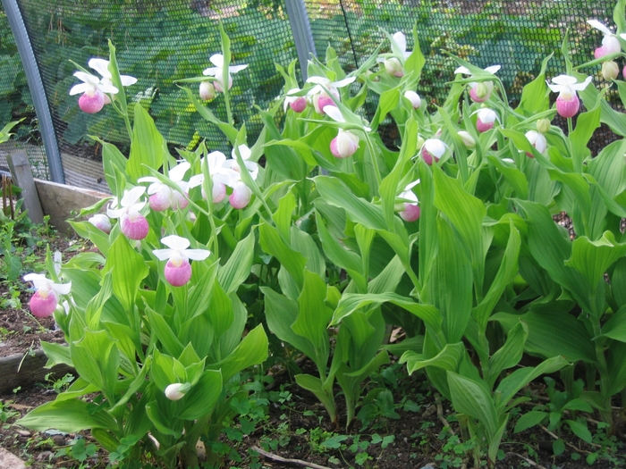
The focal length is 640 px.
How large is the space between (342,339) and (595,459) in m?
0.67

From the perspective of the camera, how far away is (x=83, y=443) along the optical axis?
160 cm

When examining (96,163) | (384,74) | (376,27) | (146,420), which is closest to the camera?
(146,420)

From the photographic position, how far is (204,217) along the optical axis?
1854 mm

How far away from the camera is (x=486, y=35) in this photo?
90.9 inches

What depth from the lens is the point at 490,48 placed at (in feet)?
7.57

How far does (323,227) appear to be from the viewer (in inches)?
62.2

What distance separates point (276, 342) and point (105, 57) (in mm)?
2459

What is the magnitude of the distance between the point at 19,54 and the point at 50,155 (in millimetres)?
696

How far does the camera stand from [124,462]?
61.1 inches

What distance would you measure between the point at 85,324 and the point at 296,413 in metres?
0.75

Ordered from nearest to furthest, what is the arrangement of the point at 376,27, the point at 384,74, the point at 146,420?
the point at 146,420
the point at 384,74
the point at 376,27

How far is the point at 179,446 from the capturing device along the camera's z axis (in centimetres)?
152

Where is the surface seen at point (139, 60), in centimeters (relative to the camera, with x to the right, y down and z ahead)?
(-94, -94, 348)

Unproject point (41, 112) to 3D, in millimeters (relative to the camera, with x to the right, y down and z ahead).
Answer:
(-1728, -780, 4098)

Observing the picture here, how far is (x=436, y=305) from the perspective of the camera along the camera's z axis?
1.44m

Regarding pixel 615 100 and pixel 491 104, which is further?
pixel 615 100

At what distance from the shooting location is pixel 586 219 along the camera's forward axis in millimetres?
1537

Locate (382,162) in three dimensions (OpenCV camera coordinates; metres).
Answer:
(0.20, -0.21, 1.89)

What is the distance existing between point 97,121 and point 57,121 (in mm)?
389

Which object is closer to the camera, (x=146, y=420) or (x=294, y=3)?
(x=146, y=420)

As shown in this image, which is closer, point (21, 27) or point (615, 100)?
point (615, 100)

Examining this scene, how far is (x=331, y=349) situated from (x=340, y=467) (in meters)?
0.52
